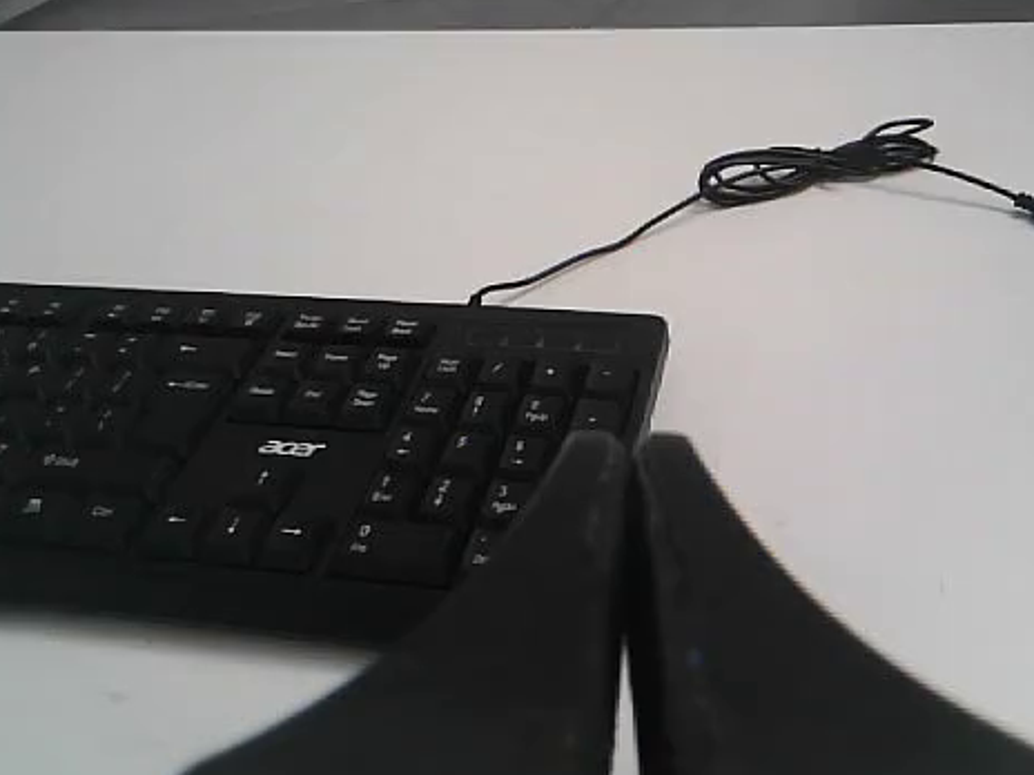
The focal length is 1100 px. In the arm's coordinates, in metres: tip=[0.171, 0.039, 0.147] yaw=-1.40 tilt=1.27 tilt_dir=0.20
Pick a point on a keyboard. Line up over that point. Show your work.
Keyboard: pixel (235, 442)
Spot straight below the gripper: below the picture
Error right in the picture ~ -0.143 m
Error up in the picture ~ 0.184 m
Picture right, in the arm's axes = (cos(yaw), sin(yaw)) = (cos(-1.40), sin(-1.40)) = (0.170, -0.985)
Picture up, in the arm's axes = (-sin(yaw), cos(yaw)) = (0.985, 0.170)
Move = error right * picture right + error up * picture up = -0.143 * (0.170, -0.985) + 0.184 * (0.985, 0.170) = (0.157, 0.172) m
Target = tip + move = (0.171, 0.039) + (0.157, 0.172) = (0.328, 0.211) m
Length of the move = sqrt(0.157**2 + 0.172**2) = 0.233 m
Lined up before moving (within 0.02 m)? 0.233 >= 0.02, so no
